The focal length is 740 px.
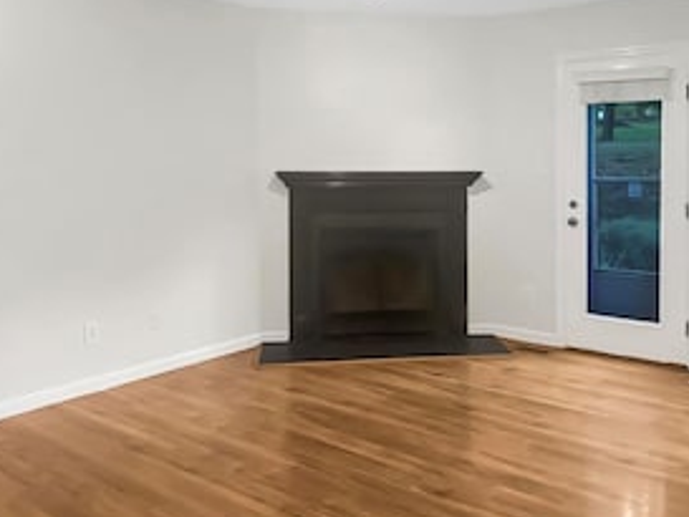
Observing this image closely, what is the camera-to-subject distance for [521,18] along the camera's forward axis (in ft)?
17.5

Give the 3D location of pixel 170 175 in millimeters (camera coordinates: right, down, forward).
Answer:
(-1114, -549, 4869)

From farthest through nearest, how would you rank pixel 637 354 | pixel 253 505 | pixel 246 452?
pixel 637 354 > pixel 246 452 > pixel 253 505

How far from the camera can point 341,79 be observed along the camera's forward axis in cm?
546

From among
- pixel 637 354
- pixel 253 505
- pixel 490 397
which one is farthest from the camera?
pixel 637 354

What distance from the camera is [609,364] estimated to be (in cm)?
489

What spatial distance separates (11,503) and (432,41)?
410 cm

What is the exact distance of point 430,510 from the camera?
2849 mm

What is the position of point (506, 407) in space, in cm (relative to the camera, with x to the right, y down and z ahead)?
(89, 81, 404)

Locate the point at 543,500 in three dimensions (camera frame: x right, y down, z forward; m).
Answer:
(0.79, 0.94, 2.89)

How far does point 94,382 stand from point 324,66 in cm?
268

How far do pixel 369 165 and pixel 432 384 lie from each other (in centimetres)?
182

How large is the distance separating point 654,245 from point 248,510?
3326 millimetres

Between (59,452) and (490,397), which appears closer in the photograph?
(59,452)

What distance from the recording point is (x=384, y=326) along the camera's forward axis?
557 cm

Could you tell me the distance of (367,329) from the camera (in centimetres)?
556

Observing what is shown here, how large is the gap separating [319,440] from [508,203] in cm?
265

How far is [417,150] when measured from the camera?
558 centimetres

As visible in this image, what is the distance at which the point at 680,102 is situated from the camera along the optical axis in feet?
15.2

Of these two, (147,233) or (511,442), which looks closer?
(511,442)

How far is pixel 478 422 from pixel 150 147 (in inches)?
103

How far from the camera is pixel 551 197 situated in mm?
5285

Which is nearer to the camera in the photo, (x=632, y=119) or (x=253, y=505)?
(x=253, y=505)
